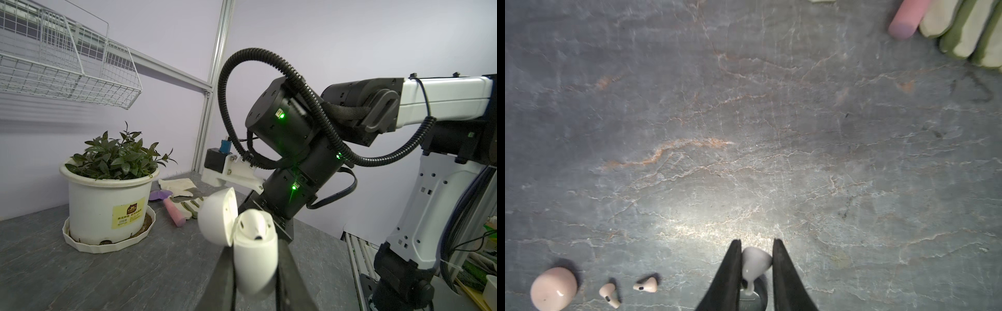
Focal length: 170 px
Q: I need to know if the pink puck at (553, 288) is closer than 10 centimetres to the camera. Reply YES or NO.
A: NO
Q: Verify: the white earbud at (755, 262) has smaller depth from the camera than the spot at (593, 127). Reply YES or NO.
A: YES
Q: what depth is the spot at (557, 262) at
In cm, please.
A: 23 centimetres
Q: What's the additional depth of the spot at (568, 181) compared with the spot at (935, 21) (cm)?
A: 4 centimetres
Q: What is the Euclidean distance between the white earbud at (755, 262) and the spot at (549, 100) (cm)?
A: 33 centimetres
